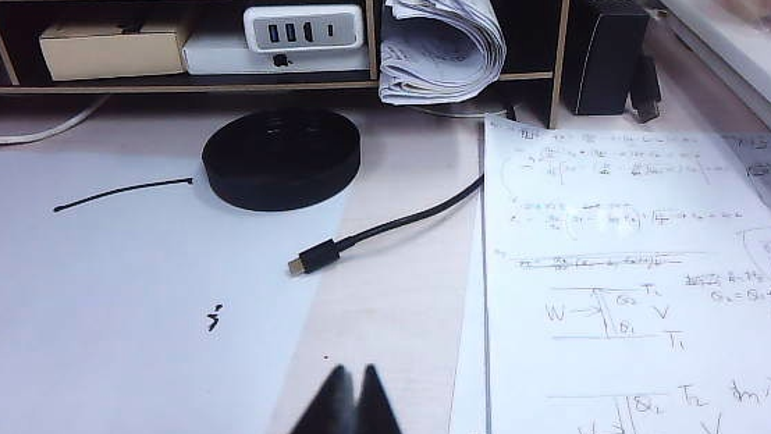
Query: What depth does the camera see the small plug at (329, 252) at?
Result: approx. 33.3 cm
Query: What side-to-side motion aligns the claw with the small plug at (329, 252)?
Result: left: 4.2 cm
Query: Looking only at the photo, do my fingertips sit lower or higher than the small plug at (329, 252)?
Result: lower
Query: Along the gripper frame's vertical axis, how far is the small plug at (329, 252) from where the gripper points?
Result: down: 14.9 cm
